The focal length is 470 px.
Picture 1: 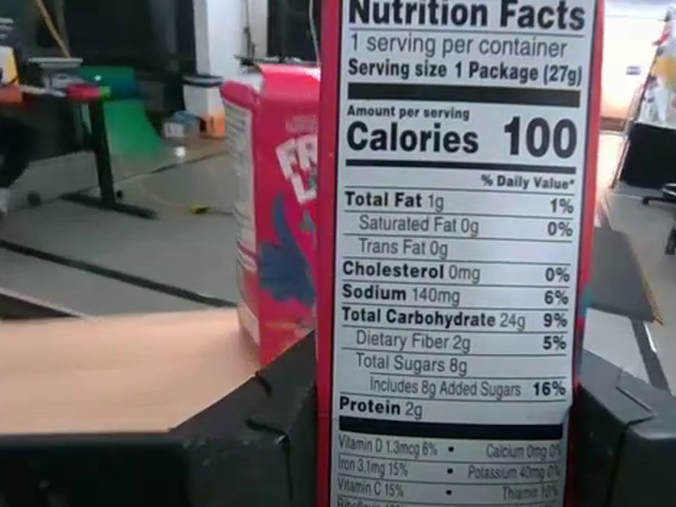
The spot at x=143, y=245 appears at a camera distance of 280.2cm.
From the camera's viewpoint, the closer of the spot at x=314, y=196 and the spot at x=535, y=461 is the spot at x=535, y=461.
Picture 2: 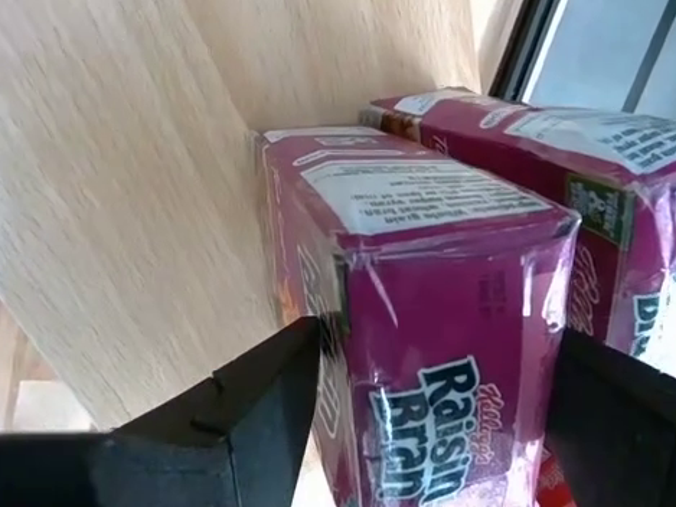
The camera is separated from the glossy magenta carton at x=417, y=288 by 7.2cm.
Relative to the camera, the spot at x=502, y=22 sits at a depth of 35.5cm.
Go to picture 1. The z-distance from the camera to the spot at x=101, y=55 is 439.5cm.
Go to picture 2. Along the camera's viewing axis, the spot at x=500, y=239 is 7.2cm out.
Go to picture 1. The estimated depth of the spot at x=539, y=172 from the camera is 6.4cm.
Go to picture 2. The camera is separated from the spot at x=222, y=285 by 18.6cm.
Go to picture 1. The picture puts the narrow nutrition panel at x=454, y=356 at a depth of 6.8cm.
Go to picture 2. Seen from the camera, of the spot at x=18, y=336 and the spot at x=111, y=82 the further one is the spot at x=18, y=336.
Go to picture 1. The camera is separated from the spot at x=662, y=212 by 394.2cm.
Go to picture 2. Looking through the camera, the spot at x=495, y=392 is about 8.1cm away.
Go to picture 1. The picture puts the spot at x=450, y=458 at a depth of 6.9cm.
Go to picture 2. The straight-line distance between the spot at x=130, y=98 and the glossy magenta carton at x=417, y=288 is 12.3cm.
